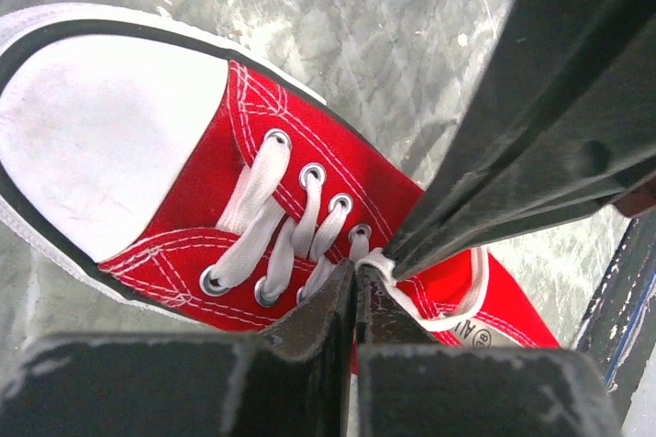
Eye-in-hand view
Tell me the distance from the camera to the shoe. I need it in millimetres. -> About 107 mm.
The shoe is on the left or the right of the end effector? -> Left.
